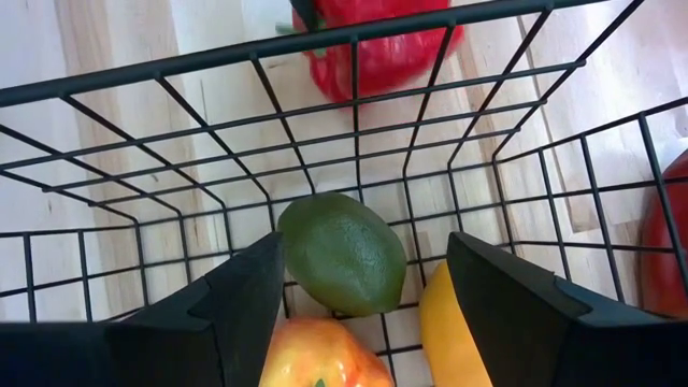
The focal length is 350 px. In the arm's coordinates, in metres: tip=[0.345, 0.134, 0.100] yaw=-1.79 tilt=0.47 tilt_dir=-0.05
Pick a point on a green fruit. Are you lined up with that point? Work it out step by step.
Green fruit: pixel (345, 257)
Spot straight below the gripper: (374, 242)
Gap right in the picture ~ -0.014 m
Gap up in the picture ~ -0.007 m
Picture right, in the arm's axes = (cos(yaw), sin(yaw)) = (cos(-1.79), sin(-1.79)) = (-0.217, -0.976)
Picture up, in the arm's axes = (-sin(yaw), cos(yaw)) = (0.976, -0.217)
Move = gap right * picture right + gap up * picture up = -0.014 * (-0.217, -0.976) + (-0.007) * (0.976, -0.217) = (-0.004, 0.015) m
New position = tip + move = (0.345, 0.134) + (-0.004, 0.015) = (0.341, 0.149) m
Distance to move = sqrt((-0.004)**2 + 0.015**2) = 0.016 m
Lined up (within 0.02 m)? 0.016 < 0.02, so yes
